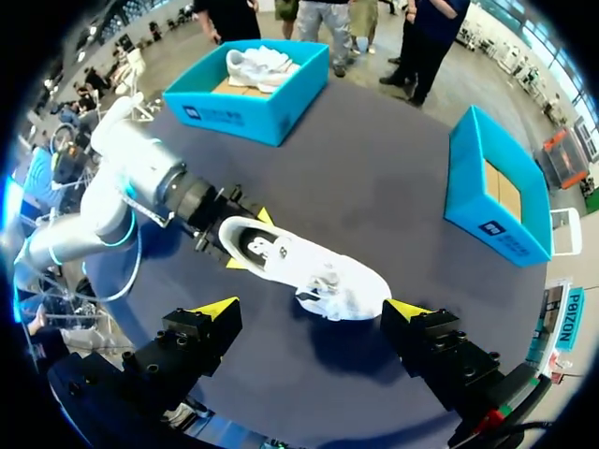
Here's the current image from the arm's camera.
The spot at pixel (322, 354) is more remote from the camera than the spot at pixel (283, 252) by 4.9 centimeters.
The spot at pixel (266, 363) lies at roughly 30.8 centimeters from the camera.
From the viewpoint of this photo, the spot at pixel (372, 353) is 31.2 centimeters away.
From the lens, the spot at pixel (285, 258) is about 26.3 centimeters away.
The straight-line distance between the spot at pixel (285, 258) and the spot at pixel (322, 354) is 20.7 centimeters.
